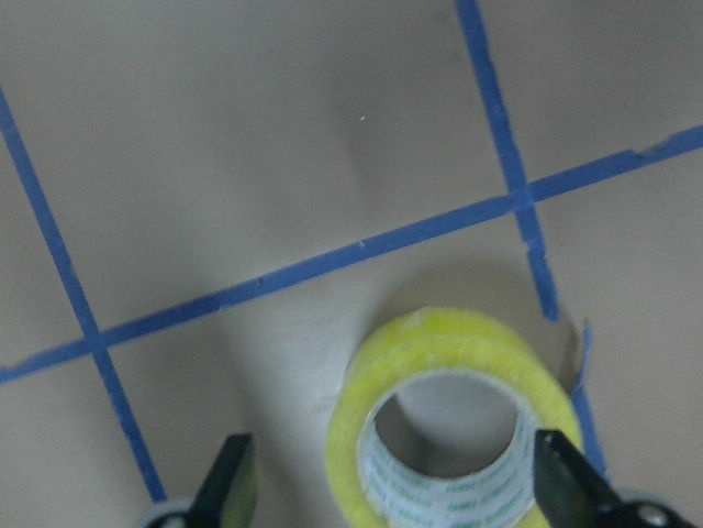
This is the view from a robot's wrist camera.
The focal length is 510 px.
What's the additional depth of the spot at (81, 462) compared with the spot at (646, 48)?
Answer:
roughly 7cm
